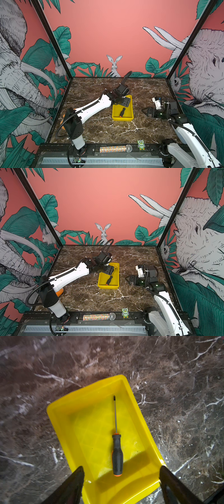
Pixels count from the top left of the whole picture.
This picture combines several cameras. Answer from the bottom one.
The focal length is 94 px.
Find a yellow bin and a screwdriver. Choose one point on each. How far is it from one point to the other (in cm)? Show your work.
Yellow bin: at (62, 423), depth ≈ 21.0 cm
Screwdriver: at (117, 452), depth ≈ 23.4 cm
Offset in the image plane ≈ 13.9 cm
Depth offset = 23.4 - 21.0 = 2.4 cm
Distance = √(offset in the image plane² + depth offset²) = √(13.9² + 2.4²) = 14.1 cm
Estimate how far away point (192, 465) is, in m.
0.285
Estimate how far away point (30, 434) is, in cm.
24.7
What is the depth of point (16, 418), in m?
0.247
